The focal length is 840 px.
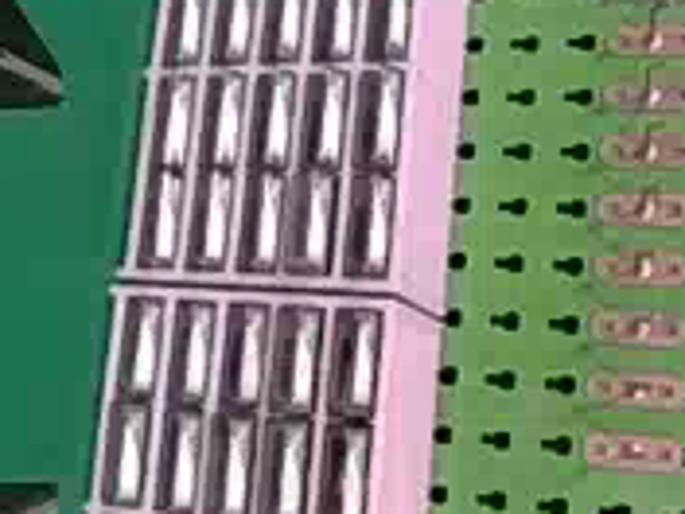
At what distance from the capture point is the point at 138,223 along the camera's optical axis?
0.663m

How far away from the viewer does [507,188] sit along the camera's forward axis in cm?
73.0

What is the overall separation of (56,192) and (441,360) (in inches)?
13.12

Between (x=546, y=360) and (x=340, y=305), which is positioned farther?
(x=546, y=360)

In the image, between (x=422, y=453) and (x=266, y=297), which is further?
(x=422, y=453)

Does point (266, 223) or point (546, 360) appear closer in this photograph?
point (266, 223)

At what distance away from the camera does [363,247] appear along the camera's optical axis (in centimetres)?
59.9

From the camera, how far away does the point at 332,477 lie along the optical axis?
56.9 cm

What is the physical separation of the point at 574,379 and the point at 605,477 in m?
0.083

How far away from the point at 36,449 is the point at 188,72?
0.302 metres

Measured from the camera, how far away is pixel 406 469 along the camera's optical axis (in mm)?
625

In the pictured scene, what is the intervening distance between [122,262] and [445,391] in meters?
0.283

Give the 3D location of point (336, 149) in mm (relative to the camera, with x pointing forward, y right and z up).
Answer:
(612, -3, 76)

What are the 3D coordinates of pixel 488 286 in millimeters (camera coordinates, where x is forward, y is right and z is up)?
(719, 127, -26)

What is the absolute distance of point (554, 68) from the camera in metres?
0.737

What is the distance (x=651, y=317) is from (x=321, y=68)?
330mm

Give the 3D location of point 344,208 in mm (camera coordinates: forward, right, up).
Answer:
(600, 3, 34)

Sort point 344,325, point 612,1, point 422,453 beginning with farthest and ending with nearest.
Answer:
point 612,1
point 422,453
point 344,325

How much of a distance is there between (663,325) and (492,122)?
0.760 feet

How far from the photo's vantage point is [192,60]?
675 mm

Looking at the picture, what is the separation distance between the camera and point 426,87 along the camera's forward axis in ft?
2.089

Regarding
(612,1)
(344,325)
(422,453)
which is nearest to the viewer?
(344,325)

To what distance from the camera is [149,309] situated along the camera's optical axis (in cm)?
64.0
